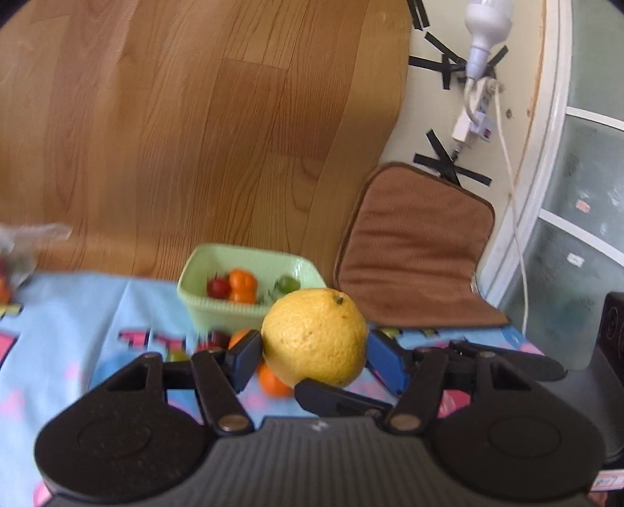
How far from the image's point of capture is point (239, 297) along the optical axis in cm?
35.2

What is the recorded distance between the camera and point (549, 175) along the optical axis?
1.614ft

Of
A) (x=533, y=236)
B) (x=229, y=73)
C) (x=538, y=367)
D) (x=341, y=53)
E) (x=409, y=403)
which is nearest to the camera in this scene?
(x=409, y=403)

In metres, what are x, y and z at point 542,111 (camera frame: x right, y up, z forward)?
(0.546, 0.384, 0.474)

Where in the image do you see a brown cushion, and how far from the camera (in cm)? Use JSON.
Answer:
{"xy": [413, 254], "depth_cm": 53.8}

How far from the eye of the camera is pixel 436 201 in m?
0.497

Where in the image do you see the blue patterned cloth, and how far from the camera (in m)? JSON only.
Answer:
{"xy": [78, 312], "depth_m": 0.246}

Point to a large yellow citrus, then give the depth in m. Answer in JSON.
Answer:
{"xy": [312, 335], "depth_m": 0.134}

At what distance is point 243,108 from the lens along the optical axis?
0.328 meters

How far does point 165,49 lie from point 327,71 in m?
0.224

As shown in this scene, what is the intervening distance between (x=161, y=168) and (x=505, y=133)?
0.683 meters

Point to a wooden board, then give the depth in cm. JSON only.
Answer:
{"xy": [195, 117], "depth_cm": 31.6}

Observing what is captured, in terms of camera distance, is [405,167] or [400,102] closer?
[400,102]

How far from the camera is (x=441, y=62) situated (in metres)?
0.390

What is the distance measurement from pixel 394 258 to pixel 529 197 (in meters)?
0.396

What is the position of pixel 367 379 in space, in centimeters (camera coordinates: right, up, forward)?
(5.1, -11.9, 29.4)

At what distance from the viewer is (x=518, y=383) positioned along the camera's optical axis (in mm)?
69

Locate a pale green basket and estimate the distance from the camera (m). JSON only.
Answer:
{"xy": [218, 308], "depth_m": 0.267}

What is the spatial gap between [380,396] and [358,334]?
171mm

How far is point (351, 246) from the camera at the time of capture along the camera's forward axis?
0.490 m

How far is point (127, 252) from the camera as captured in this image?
36.9 centimetres

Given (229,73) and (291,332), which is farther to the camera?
(229,73)
